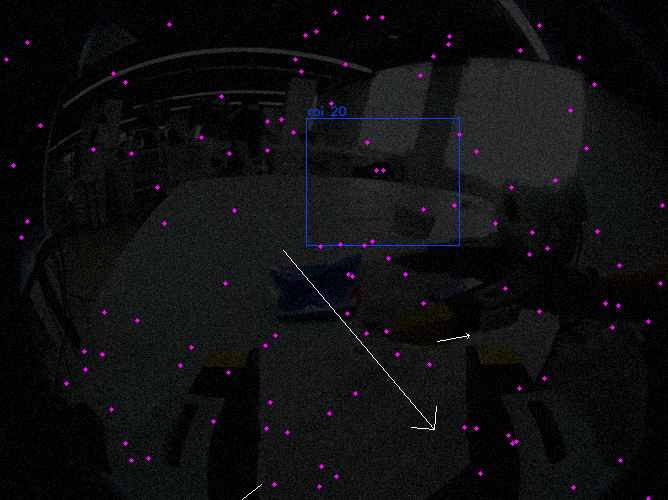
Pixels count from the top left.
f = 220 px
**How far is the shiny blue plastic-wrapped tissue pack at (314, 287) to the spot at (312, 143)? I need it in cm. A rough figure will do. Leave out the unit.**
356

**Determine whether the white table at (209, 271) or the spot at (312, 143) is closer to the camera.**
white table at (209, 271)

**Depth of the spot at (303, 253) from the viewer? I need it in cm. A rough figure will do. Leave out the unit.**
41

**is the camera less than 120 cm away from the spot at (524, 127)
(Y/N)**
N

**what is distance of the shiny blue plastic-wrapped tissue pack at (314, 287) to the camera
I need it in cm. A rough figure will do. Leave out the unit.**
30

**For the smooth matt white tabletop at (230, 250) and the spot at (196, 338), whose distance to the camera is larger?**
smooth matt white tabletop at (230, 250)

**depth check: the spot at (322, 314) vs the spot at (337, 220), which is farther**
spot at (337, 220)

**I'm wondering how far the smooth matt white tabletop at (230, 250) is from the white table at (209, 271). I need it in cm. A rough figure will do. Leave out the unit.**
7

